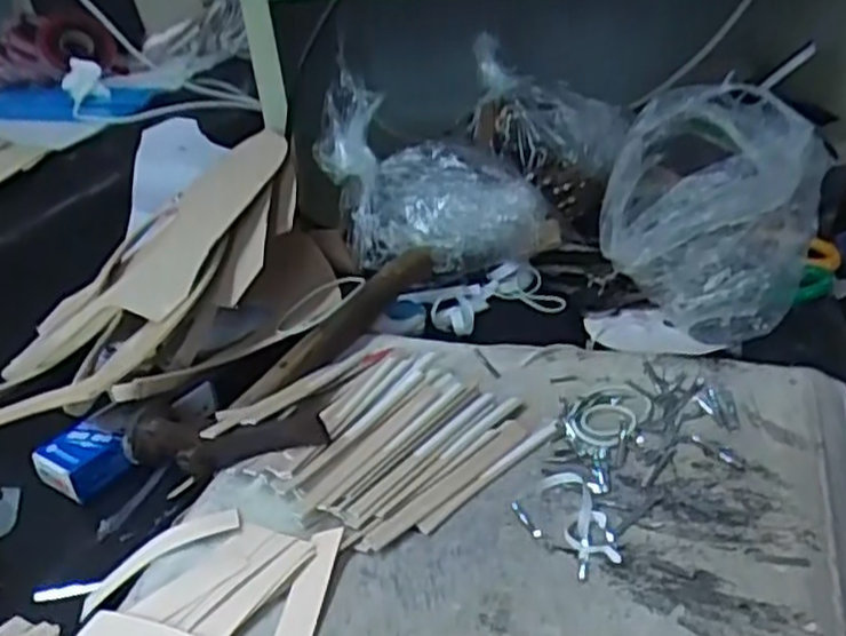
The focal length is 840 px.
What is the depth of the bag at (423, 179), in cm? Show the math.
Edge pixels: (325, 95), (560, 241)
Real span ≈ 20.6 cm
Span in the image = √((560 − 325)² + (241 − 95)²) = 277 px
Distance from the camera = focal length × real span ÷ span in the image = 840 × 20.6 ÷ 277 = 62.5 cm
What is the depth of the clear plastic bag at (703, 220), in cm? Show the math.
Edge pixels: (714, 84), (716, 347)
Real span ≈ 16.9 cm
Span in the image = √((716 − 714)² + (347 − 84)²) = 263 px
Distance from the camera = focal length × real span ÷ span in the image = 840 × 16.9 ÷ 263 = 54.0 cm
